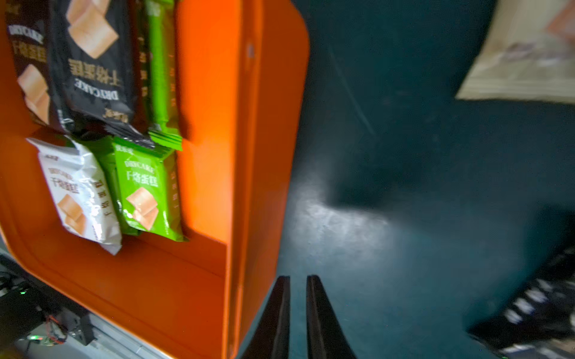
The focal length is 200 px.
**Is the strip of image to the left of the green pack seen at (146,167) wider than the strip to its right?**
No

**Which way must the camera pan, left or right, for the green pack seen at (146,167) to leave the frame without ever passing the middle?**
Right

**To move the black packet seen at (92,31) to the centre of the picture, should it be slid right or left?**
Right

